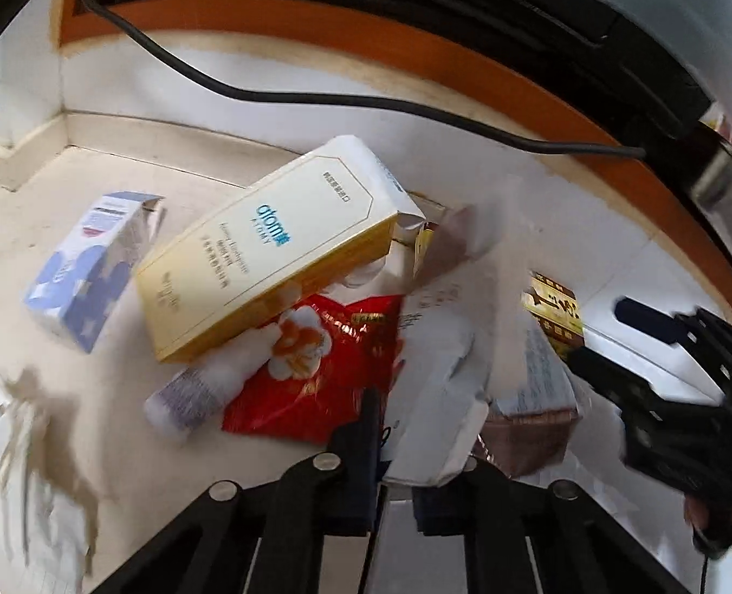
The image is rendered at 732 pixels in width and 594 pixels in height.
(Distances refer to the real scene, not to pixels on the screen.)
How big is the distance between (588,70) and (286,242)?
18.7 cm

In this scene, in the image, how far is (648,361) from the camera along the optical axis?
0.261 meters

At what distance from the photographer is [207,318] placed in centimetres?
11.9

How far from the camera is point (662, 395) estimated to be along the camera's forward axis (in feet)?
0.777

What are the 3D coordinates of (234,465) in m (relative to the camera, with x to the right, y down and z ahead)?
(-0.058, 0.072, 0.124)

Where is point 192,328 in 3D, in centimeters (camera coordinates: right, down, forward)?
(-6.8, 1.2, 11.8)

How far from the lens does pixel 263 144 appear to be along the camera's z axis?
21.0 cm

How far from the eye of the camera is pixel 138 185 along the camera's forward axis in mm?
211

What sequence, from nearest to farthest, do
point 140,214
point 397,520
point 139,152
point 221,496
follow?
1. point 221,496
2. point 397,520
3. point 140,214
4. point 139,152

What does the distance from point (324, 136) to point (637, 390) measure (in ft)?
0.745

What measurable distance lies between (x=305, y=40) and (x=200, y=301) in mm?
153

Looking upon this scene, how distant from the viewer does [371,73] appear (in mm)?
159

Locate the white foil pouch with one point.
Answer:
[437, 408]

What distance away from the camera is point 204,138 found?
8.28 inches

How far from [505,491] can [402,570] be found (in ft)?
0.312

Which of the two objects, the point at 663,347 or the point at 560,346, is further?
the point at 663,347

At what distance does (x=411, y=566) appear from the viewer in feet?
0.373

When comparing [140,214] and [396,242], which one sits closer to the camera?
[140,214]
